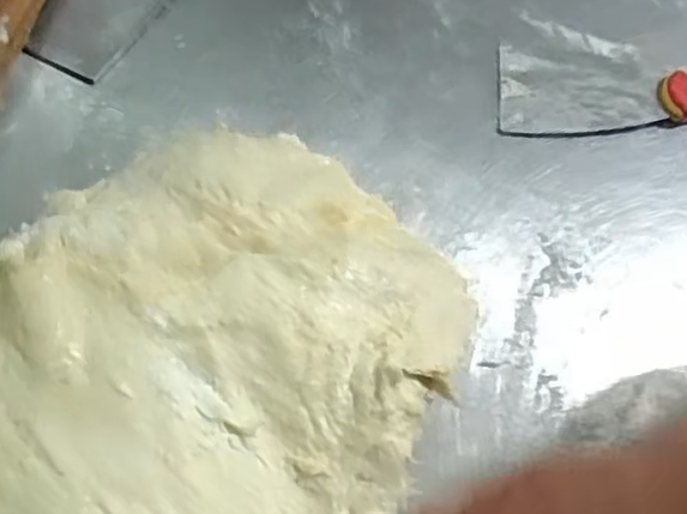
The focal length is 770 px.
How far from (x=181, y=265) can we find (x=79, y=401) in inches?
2.87

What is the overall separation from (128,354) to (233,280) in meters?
0.051

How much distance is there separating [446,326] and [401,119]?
0.599 feet

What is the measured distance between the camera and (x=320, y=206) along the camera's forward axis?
0.364 m

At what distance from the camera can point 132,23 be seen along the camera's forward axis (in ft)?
1.616

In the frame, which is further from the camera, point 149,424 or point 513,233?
point 513,233

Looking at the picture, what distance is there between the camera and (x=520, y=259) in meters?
0.442

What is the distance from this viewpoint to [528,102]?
1.587 ft

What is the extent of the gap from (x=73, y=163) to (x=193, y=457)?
0.240m

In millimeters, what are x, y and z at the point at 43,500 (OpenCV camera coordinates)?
(-105, 85, 262)

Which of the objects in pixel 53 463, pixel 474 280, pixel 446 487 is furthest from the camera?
pixel 474 280

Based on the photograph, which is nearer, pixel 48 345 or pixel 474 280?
pixel 48 345

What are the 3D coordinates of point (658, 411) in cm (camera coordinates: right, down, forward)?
(15.2, 7.5, 40.6)

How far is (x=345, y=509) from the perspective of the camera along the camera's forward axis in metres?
0.293

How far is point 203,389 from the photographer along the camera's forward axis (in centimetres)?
29.5

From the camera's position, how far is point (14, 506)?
0.856ft

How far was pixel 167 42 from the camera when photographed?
48.5 centimetres

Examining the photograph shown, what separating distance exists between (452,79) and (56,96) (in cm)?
25.0

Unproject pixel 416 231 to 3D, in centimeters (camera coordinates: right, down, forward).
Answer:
(4.0, -1.5, 44.9)

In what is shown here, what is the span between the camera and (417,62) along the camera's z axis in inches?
19.42

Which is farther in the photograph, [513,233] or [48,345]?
[513,233]

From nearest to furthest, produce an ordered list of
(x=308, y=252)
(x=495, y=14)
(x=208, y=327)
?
(x=208, y=327) < (x=308, y=252) < (x=495, y=14)

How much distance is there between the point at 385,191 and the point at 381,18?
133 mm
